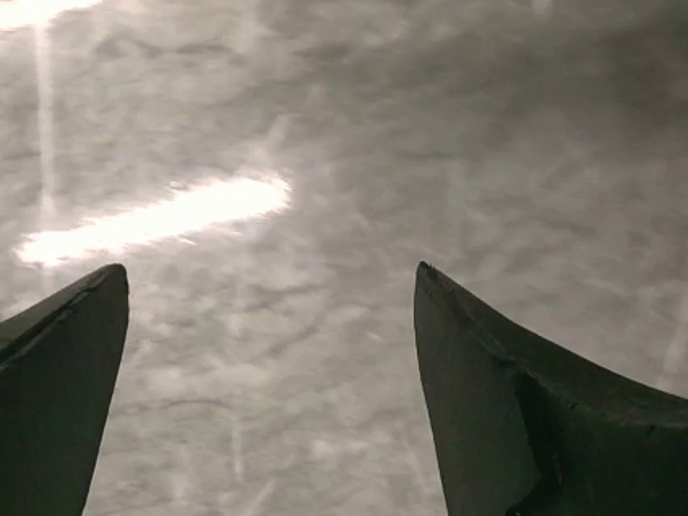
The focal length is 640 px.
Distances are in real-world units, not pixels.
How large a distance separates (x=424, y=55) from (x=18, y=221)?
15.6 cm

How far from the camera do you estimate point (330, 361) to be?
24.6cm

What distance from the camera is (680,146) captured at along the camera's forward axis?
20.4cm

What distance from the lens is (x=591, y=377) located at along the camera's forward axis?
88 mm

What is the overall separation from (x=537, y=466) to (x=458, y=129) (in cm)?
14.3

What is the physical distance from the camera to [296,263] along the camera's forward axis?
228mm

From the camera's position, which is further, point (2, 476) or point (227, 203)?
point (227, 203)

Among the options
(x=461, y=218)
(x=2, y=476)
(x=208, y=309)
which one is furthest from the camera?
(x=208, y=309)

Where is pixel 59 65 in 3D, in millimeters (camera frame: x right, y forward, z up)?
(-95, 200, 64)

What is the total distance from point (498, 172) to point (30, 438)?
161 millimetres

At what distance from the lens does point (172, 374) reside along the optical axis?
253mm

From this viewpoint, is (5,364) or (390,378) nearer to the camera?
(5,364)

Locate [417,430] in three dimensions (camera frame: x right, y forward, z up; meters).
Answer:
(0.028, 0.258, -0.067)

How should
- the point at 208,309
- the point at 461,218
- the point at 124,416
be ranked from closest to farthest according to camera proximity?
the point at 461,218
the point at 208,309
the point at 124,416

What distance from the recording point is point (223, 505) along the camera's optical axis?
0.926ft

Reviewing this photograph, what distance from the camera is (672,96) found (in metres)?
0.197

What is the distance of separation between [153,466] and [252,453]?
0.045 m

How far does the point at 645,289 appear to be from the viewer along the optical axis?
22.6cm

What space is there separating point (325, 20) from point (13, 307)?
164 mm

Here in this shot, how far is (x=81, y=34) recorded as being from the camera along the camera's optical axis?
0.641ft

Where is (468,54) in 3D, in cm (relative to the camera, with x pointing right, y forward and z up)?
(3.8, 19.4, 6.2)

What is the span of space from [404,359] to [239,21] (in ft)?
0.439

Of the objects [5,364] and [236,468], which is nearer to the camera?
[5,364]
